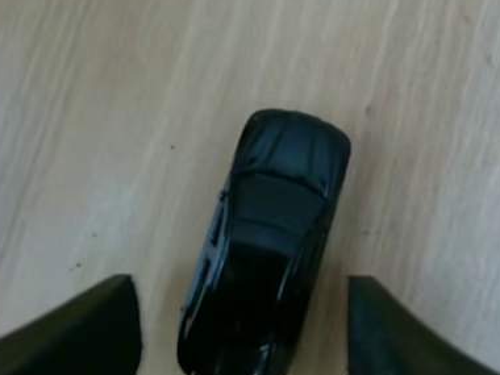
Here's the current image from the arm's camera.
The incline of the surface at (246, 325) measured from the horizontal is 10 degrees.
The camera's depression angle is 83 degrees.
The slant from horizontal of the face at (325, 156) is 18 degrees.
